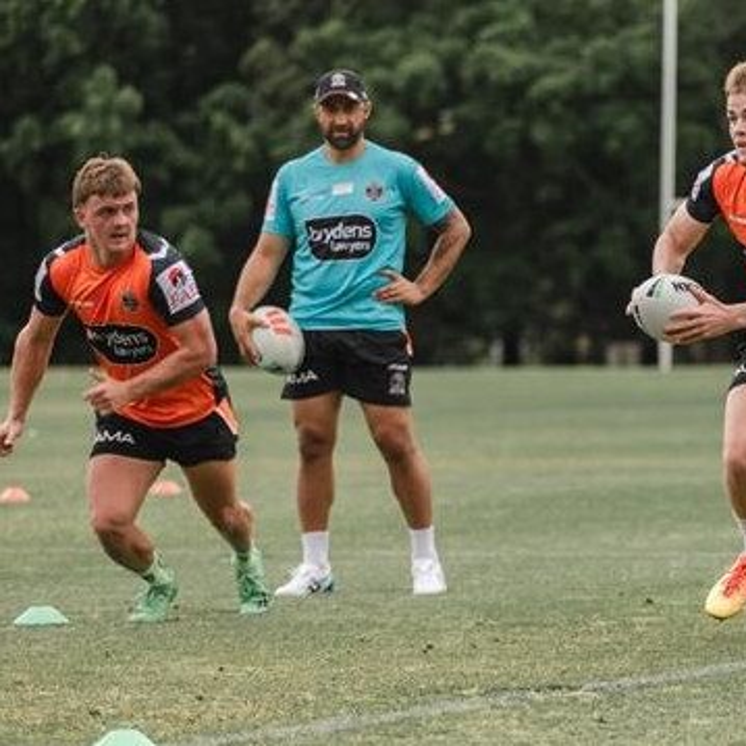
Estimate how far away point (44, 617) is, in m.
19.656
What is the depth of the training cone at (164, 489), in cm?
3375.0
